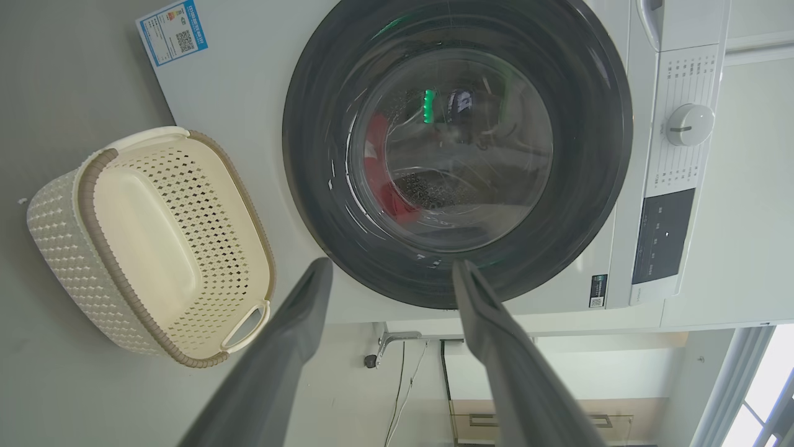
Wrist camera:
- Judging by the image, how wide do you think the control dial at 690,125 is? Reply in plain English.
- Around 5.1 cm across.
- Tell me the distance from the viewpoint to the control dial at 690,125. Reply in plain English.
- 33.7 cm, roughly.
